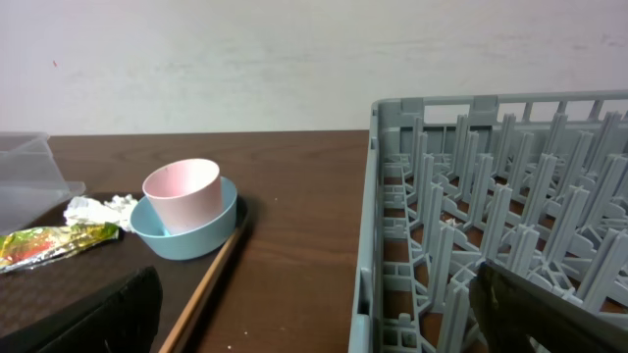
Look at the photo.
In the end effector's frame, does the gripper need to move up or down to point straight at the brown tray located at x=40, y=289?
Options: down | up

down

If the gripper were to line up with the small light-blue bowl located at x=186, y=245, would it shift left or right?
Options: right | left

left

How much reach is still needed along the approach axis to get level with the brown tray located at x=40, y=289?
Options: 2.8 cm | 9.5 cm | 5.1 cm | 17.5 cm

17.5 cm

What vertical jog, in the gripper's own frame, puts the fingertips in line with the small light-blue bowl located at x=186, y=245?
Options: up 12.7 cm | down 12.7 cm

down 12.7 cm

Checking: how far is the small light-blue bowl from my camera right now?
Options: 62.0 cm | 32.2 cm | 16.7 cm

32.2 cm

